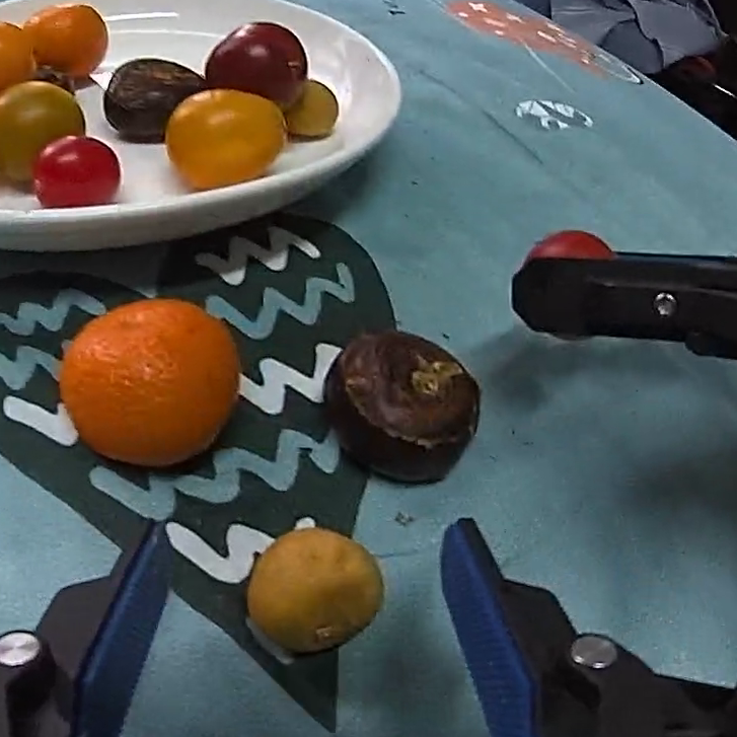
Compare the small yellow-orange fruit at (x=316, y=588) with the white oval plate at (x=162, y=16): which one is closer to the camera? the small yellow-orange fruit
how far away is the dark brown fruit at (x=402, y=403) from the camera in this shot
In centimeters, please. 15.7 centimeters
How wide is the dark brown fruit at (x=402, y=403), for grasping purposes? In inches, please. 1.6 inches
